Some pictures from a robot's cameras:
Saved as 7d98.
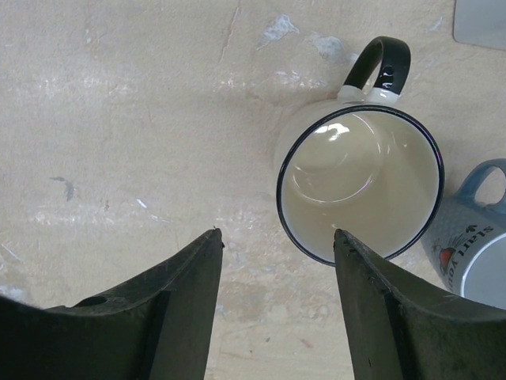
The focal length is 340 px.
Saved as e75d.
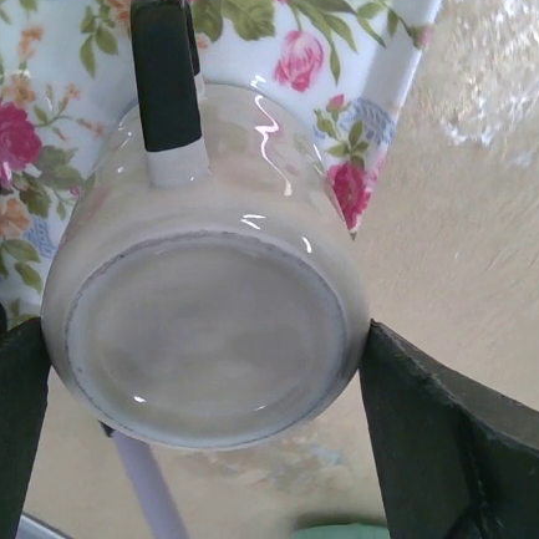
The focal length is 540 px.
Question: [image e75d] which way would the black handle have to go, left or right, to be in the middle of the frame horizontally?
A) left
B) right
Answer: B

